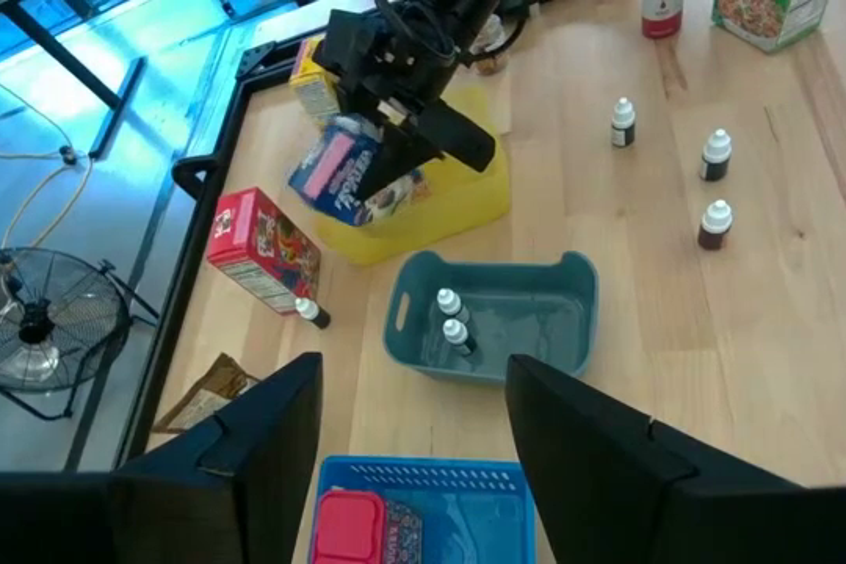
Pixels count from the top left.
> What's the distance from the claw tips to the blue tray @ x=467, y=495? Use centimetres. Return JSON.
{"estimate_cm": 30.3}
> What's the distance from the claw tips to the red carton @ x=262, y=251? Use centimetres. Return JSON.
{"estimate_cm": 36.1}
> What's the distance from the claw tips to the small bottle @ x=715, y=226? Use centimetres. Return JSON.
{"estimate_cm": 35.6}
